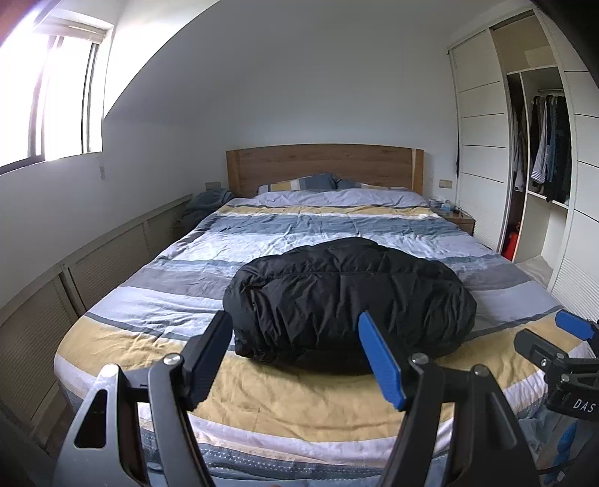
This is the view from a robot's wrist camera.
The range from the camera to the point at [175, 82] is 157.3 cm.
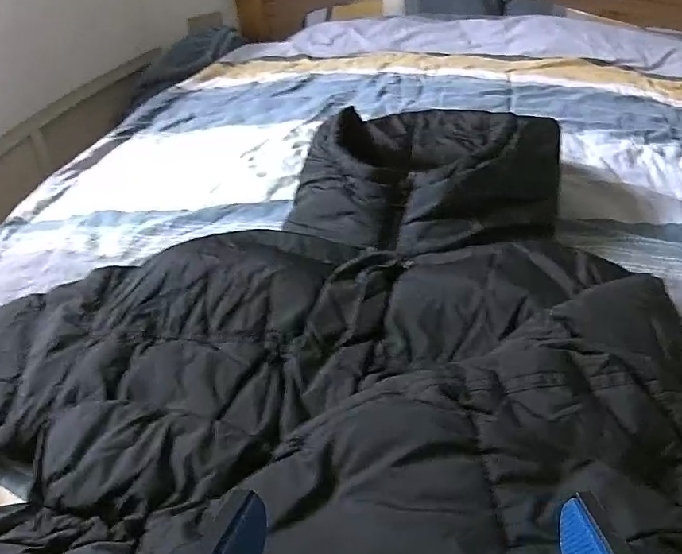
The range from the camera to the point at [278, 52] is 147.9 cm.
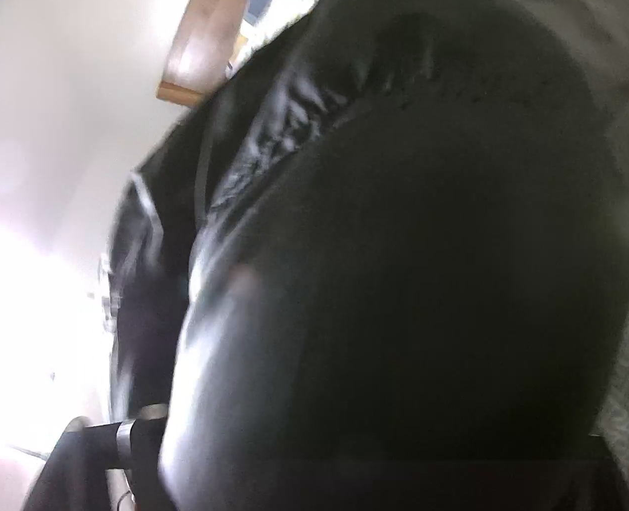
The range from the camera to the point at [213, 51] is 131.6 cm.
